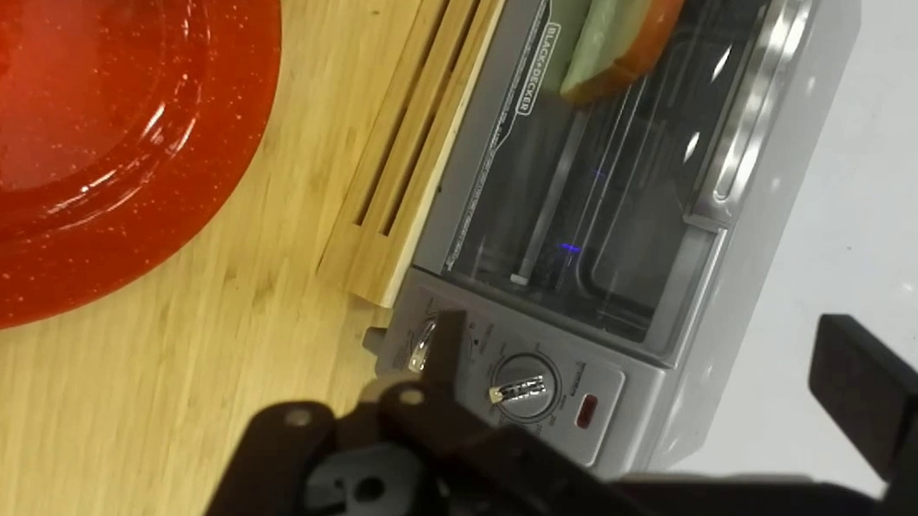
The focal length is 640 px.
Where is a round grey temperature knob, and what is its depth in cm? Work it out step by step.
Location: (524, 383)
Edges: (506, 414), (542, 359)
Size in pixels = sqrt((542 - 506)^2 + (414 - 359)^2) = 66 px
Real size ≈ 4.0 cm
Distance from the camera = focal length * real size / size in pixels = 640 * 4.0 / 66 = 38.8 cm
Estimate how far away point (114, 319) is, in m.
0.340
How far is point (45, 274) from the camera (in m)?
0.295
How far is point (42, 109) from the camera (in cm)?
27.7
